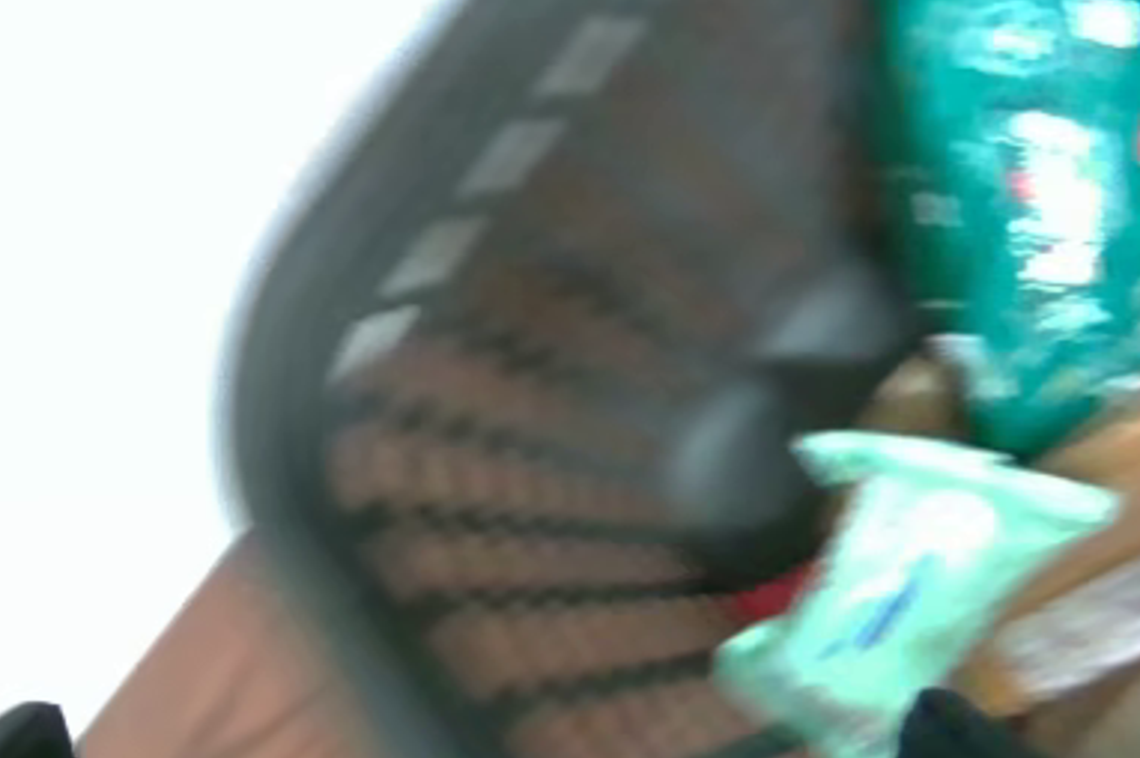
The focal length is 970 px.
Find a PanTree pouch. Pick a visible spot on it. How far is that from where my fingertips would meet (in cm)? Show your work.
Where the fingertips would meet: pixel (418, 756), depth ≈ 9.5 cm
PanTree pouch: pixel (953, 526), depth ≈ 29.8 cm
Ahead = object depth - fingertip depth = 29.8 - 9.5 = 20.3 cm
Right of the fingertips ≈ 16.3 cm
Down from the fingertips ≈ 0.1 cm
Distance = √(ahead² + right² + down²) = √(20.3² + 16.3² + 0.1²) = 26.0 cm
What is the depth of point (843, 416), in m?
0.404
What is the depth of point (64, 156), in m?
0.452
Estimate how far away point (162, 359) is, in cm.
53.8
